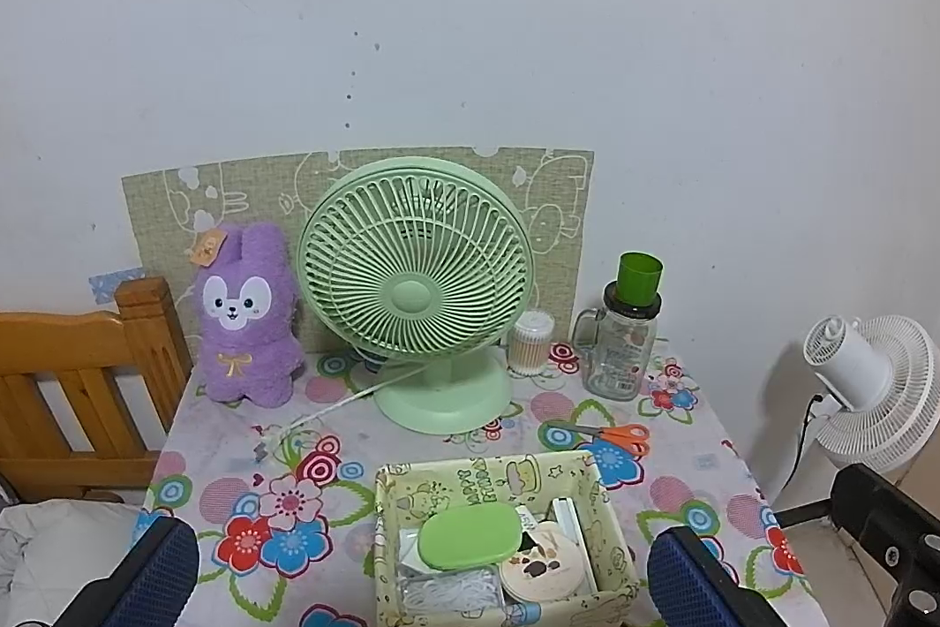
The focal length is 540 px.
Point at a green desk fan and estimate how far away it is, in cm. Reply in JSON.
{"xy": [415, 253], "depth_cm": 44.6}
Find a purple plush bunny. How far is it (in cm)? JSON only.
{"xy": [248, 357], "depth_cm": 63.6}
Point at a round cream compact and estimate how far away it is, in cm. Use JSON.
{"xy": [547, 568], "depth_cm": 42.4}
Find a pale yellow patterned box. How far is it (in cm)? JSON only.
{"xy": [410, 492], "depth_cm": 48.4}
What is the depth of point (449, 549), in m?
0.45
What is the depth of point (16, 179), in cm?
55.2
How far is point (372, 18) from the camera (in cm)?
50.5
